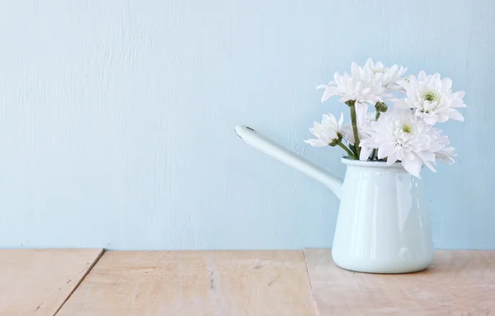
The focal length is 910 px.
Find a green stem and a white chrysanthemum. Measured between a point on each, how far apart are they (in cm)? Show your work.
Green stem: pixel (355, 127), depth: about 86.6 cm
White chrysanthemum: pixel (406, 141), depth: about 82.6 cm
Gap across the image: about 4.4 cm
Depth gap = 86.6 - 82.6 = 4.0 cm
Straight-line distance = sqrt(gap across the image^2 + depth gap^2) = sqrt(4.4^2 + 4.0^2) = 5.9 cm
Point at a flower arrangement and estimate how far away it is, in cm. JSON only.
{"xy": [393, 123], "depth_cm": 82.9}
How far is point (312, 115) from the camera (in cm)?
96.2
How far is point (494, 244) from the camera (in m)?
0.98
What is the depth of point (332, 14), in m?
0.95
